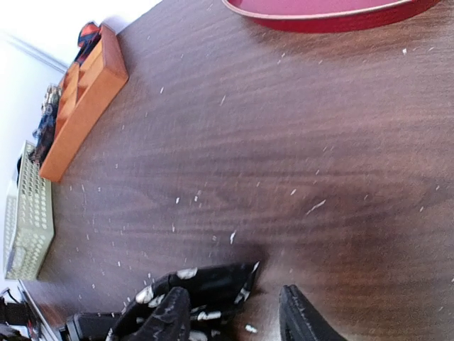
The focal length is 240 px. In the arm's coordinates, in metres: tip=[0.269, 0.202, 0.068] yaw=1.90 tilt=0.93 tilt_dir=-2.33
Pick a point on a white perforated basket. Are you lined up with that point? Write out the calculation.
White perforated basket: pixel (29, 220)
Going straight down, the gripper lands at: (285, 284)
Error right in the picture ≈ -0.433 m
Error up in the picture ≈ 0.060 m
Picture right, in the arm's axes = (cos(yaw), sin(yaw)) = (cos(1.90), sin(1.90)) = (-0.323, 0.946)
Picture up, in the arm's axes = (-sin(yaw), cos(yaw)) = (-0.946, -0.323)
Move = error right × picture right + error up × picture up = -0.433 × (-0.323, 0.946) + 0.060 × (-0.946, -0.323) = (0.083, -0.429) m
Target = tip + move = (0.269, 0.202) + (0.083, -0.429) = (0.352, -0.227) m
Length of the move = √(0.083² + (-0.429)²) = 0.437 m
Lined up (within 0.02 m)? 0.437 ≥ 0.02, so no
